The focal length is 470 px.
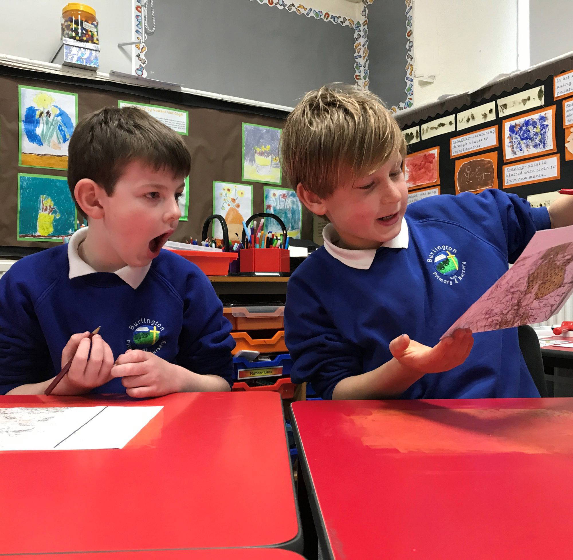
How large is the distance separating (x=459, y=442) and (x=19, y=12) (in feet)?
7.84

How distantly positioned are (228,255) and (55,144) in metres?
0.82

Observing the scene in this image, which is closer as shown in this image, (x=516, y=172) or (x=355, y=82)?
(x=516, y=172)

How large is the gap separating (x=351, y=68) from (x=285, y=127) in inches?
90.9

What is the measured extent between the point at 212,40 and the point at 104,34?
0.54 m

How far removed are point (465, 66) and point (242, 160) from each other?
114cm

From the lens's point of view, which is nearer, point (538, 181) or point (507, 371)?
point (507, 371)

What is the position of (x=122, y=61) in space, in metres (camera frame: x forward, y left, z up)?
(2.23, 0.78, 1.03)

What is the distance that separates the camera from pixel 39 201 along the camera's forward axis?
1801mm

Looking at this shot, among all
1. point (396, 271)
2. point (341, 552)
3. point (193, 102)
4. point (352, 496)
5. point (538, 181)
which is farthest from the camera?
point (193, 102)

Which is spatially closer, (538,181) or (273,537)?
(273,537)

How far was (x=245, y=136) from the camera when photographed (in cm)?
223

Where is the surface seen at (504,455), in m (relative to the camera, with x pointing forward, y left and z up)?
(0.39, -0.18, -0.15)

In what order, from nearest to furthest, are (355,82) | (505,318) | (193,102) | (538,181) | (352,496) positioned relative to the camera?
(352,496) < (505,318) < (538,181) < (193,102) < (355,82)

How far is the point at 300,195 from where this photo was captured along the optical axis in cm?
86

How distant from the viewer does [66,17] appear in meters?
1.78

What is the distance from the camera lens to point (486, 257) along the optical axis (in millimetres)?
815

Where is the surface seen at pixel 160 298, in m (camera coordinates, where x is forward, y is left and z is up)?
(0.84, 0.23, -0.03)

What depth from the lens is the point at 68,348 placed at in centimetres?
63

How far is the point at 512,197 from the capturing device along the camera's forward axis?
0.90 m

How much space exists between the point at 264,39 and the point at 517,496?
8.93 feet

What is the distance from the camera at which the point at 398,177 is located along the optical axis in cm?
77

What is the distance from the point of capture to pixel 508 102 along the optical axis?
176 cm
